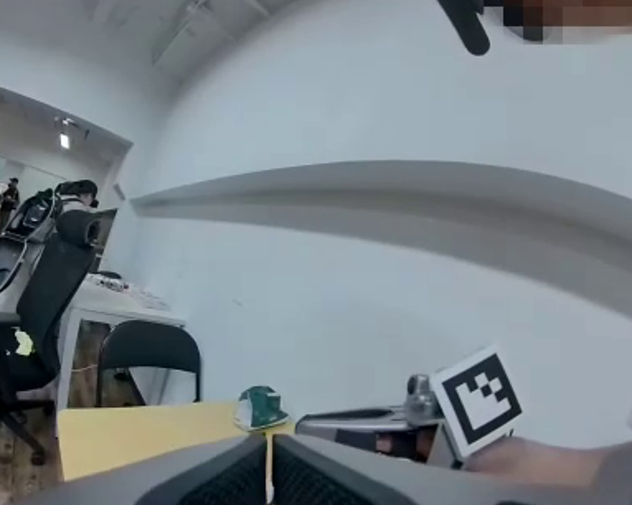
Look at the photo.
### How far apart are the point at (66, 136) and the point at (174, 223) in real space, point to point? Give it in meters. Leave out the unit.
4.850

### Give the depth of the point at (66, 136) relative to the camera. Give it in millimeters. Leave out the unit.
3499

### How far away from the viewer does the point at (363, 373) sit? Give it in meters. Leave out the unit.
0.627

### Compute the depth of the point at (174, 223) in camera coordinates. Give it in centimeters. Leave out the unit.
166.3

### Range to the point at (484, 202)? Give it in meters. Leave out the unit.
0.625

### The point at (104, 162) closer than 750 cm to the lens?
Yes

